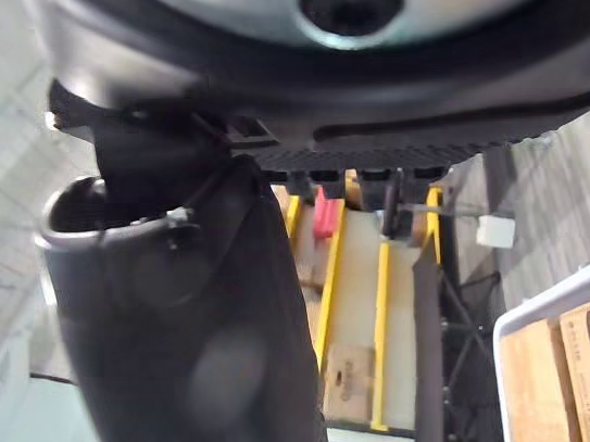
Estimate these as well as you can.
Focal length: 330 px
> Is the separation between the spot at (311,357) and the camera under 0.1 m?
Yes.
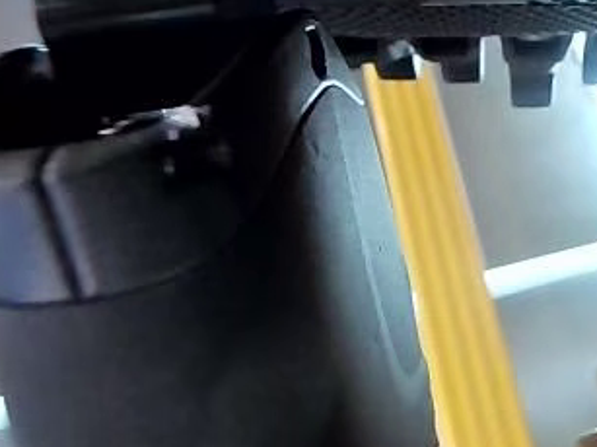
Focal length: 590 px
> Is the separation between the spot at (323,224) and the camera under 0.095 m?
Yes.
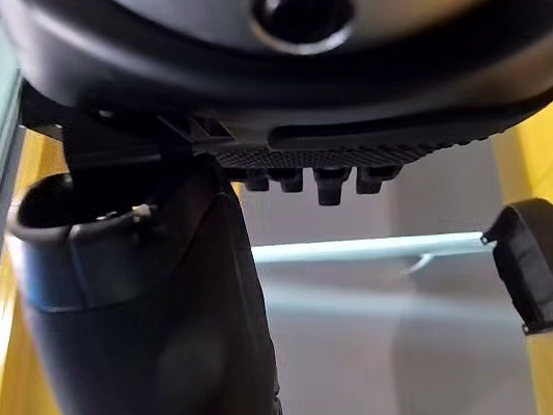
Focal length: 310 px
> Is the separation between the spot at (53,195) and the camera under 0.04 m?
No.
